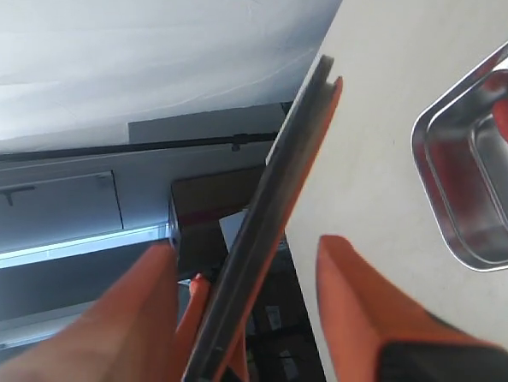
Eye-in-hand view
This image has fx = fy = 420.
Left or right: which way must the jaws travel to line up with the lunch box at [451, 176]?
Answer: Right.
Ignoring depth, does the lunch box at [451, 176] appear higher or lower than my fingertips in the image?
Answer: Higher.
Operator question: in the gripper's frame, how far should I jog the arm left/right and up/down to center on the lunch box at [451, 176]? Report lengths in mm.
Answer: 199mm to the right, then 84mm down.
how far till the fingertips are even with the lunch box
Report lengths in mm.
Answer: ~272mm.
